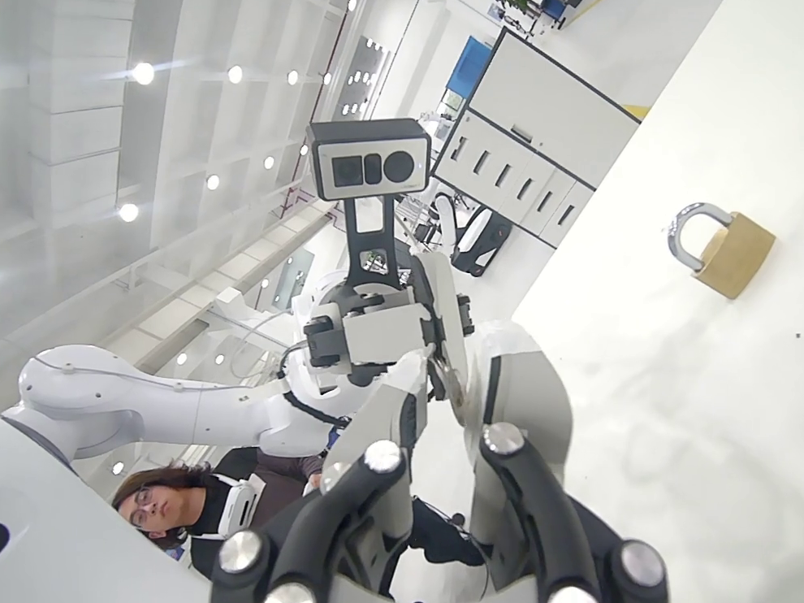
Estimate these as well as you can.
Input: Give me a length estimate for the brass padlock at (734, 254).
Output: approximately 6.1 centimetres
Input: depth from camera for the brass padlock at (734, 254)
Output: approximately 23.3 centimetres
